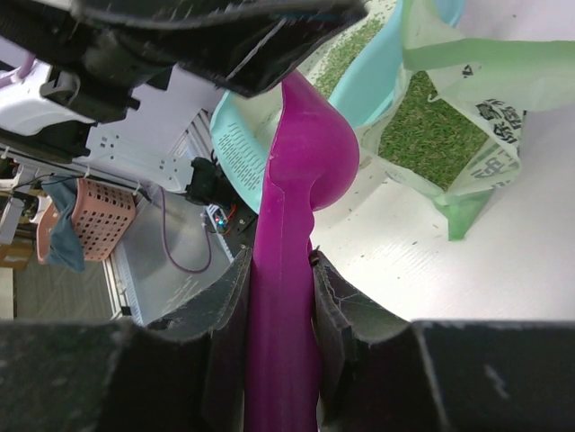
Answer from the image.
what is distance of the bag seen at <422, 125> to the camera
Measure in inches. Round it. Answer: approx. 18 in
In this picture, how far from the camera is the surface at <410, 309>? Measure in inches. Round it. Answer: approx. 20 in
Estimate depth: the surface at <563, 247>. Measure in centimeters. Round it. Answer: approx. 41 cm
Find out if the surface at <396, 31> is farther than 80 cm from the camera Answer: no
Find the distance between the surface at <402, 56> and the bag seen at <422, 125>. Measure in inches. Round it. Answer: approx. 8 in
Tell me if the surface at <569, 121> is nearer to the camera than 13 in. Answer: no
